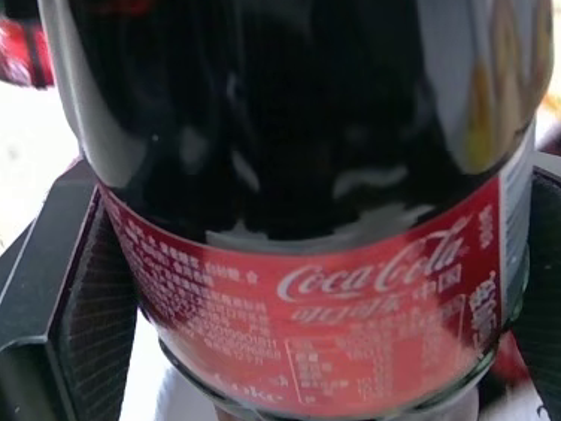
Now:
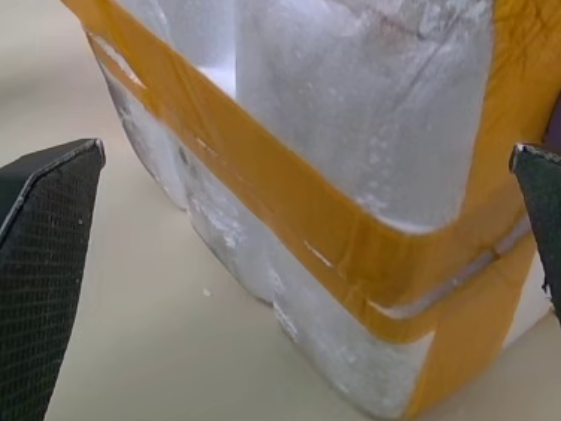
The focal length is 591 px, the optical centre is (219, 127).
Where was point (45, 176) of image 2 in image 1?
on the gripper
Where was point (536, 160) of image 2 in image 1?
on the gripper
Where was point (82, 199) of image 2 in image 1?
on the gripper
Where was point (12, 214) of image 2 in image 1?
on the gripper
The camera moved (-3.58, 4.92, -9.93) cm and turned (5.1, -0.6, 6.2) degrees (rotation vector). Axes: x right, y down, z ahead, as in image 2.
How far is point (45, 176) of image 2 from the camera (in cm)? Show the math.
Same point in image 1: it moves with the camera, so can't triangulate
Depth ~ 8.2 cm
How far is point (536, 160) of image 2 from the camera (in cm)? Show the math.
Same point in image 1: it moves with the camera, so can't triangulate
Depth ~ 9.5 cm
